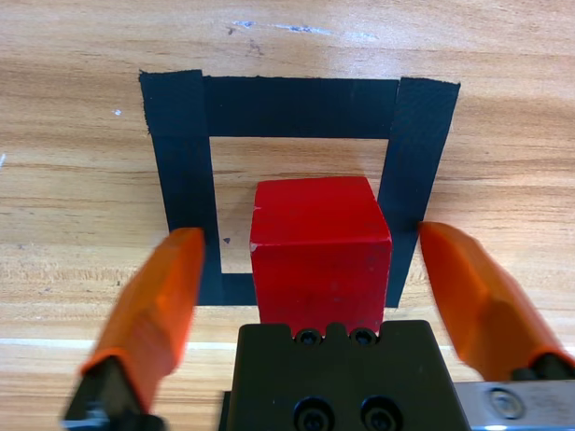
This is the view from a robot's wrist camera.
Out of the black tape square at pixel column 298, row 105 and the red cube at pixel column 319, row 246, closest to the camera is the red cube.
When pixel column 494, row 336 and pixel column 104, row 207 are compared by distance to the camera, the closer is pixel column 494, row 336.
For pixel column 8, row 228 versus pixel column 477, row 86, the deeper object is pixel column 8, row 228.
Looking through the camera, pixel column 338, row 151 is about 130 mm away.
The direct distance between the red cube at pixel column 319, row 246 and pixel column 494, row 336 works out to 50 mm.
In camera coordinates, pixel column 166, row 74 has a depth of 115 mm.
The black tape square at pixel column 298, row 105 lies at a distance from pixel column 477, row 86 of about 58 mm.
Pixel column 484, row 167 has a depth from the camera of 133 mm.
